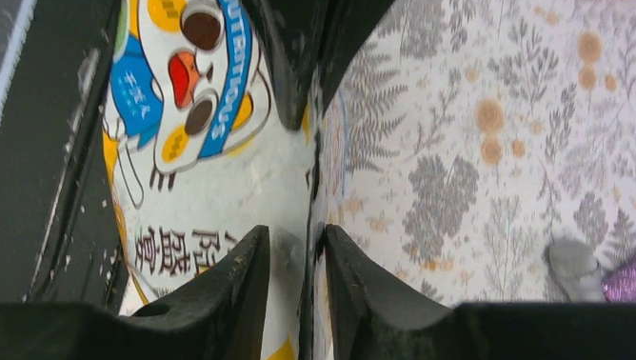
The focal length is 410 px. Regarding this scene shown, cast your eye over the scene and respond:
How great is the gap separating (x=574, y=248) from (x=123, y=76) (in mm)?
498

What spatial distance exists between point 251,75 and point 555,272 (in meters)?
0.462

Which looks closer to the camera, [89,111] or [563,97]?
[89,111]

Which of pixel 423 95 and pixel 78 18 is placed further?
pixel 423 95

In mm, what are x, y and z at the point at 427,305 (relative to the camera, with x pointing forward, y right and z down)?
(79, 21, 24)

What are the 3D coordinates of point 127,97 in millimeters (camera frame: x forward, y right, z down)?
(231, -110, -47)

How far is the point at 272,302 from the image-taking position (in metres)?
0.156

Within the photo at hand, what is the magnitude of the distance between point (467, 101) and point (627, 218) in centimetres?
28.3

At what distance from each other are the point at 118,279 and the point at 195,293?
0.324m

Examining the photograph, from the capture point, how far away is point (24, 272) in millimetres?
336

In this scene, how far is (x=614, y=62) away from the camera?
1.811 ft

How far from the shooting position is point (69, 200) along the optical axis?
0.349 m

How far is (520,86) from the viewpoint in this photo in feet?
1.653

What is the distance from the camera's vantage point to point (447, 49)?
0.473 m

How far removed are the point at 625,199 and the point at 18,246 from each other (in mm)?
692

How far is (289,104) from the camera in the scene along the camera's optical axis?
139 mm

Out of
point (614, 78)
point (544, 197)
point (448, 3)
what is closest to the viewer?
point (448, 3)

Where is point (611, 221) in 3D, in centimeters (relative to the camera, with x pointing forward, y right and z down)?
(54.5, 37.9, 5.4)

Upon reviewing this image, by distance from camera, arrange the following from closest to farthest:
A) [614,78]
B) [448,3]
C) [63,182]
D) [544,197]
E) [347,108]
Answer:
[63,182]
[347,108]
[448,3]
[544,197]
[614,78]

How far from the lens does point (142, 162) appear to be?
228 mm

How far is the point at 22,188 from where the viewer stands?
13.25 inches

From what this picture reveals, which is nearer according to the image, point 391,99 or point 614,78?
point 391,99

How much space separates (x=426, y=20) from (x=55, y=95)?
38.3 cm
